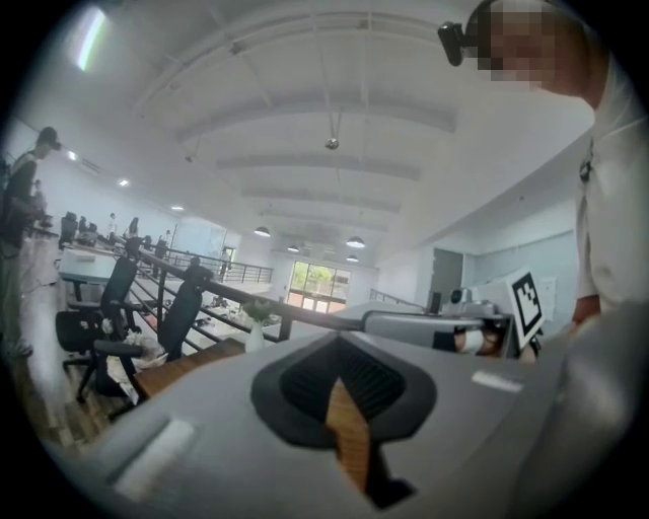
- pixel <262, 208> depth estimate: 569 centimeters
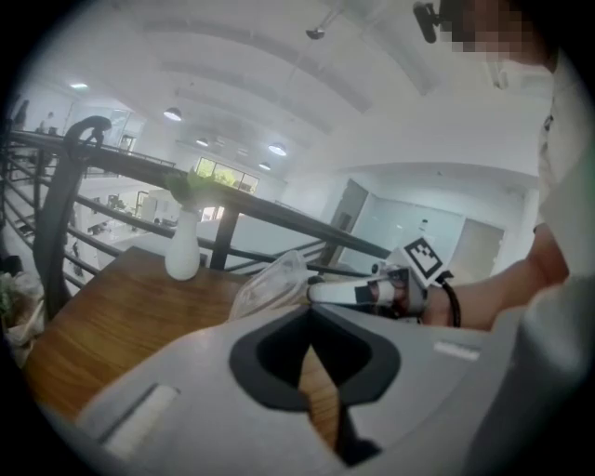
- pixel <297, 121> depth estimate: 354 centimeters
